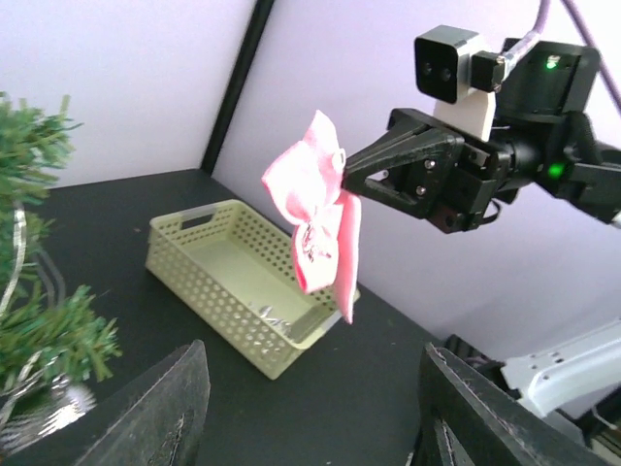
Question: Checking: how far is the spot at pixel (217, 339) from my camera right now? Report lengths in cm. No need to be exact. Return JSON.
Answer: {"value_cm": 54}

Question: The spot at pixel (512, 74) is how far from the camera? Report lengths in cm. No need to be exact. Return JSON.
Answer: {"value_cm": 29}

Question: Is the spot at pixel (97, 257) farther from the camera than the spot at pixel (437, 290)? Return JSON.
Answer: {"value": false}

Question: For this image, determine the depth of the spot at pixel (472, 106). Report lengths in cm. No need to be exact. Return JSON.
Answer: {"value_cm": 27}

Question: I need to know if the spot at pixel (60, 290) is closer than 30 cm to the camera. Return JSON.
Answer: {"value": false}

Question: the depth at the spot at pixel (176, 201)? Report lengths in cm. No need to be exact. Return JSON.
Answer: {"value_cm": 79}

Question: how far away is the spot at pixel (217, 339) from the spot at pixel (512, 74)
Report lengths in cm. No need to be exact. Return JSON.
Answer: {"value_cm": 47}

